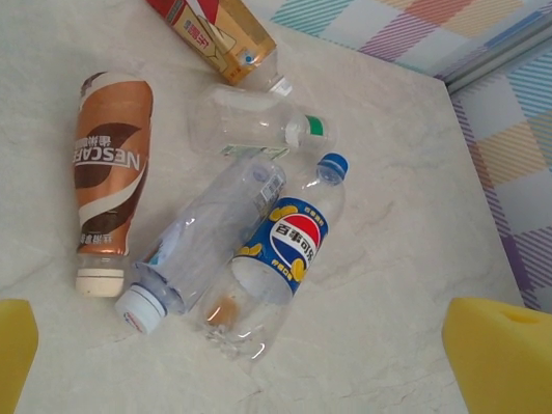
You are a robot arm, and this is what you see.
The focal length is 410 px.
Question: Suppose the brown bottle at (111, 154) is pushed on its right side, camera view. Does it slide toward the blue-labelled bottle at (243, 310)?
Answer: No.

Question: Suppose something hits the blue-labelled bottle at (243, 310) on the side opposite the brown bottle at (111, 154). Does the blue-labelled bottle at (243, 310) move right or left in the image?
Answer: Left.

